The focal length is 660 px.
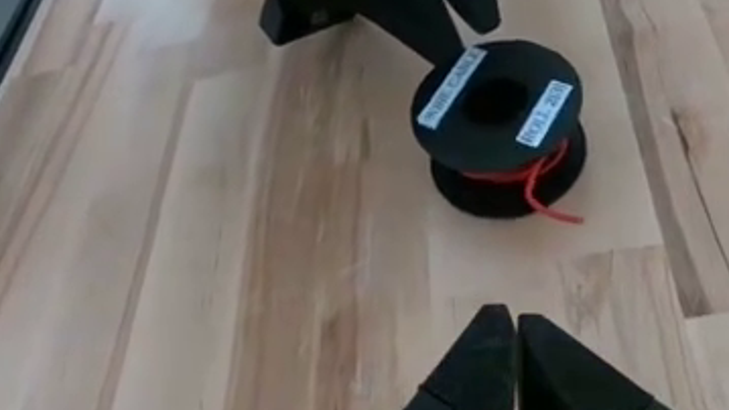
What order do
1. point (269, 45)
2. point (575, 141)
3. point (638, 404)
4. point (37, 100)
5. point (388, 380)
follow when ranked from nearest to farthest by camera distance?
point (638, 404), point (388, 380), point (575, 141), point (269, 45), point (37, 100)

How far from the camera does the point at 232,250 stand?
0.978 feet

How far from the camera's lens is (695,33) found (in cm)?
28.0

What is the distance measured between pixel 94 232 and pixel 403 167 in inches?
6.06

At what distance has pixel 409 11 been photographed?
280 millimetres

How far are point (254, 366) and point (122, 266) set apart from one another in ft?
0.305

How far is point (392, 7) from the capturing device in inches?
11.10

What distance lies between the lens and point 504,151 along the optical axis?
0.780ft

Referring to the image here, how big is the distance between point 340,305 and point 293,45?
16.6 centimetres

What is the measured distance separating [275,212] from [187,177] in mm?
58

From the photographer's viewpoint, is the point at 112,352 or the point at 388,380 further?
the point at 112,352

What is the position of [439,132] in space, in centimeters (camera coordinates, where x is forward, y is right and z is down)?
(25.1, 2.9, -2.7)

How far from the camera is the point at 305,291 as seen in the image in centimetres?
27.2

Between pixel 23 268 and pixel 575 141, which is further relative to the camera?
pixel 23 268

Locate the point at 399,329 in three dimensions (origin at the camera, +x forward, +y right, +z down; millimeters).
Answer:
(247, 14, 47)

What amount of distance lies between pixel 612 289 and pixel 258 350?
0.137m

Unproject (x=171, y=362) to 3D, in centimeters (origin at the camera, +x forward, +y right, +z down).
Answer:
(27.4, -7.6, 6.3)

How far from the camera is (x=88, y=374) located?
0.935 ft

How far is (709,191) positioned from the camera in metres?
0.235

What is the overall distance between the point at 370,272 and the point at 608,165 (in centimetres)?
10.6

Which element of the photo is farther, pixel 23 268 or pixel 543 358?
pixel 23 268

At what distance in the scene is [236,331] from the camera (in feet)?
0.892

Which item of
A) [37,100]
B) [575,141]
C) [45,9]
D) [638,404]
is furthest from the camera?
[45,9]
